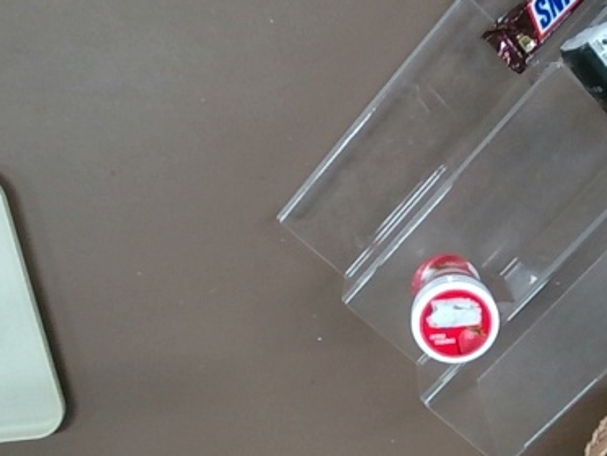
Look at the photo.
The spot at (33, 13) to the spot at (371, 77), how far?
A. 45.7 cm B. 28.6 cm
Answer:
B. 28.6 cm
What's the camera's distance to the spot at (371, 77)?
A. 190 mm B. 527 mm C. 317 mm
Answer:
B. 527 mm
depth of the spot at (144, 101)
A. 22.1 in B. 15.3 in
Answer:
A. 22.1 in
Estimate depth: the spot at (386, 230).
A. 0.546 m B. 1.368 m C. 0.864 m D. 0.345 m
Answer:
A. 0.546 m
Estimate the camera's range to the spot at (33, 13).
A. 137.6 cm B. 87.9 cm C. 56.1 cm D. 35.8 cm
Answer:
C. 56.1 cm
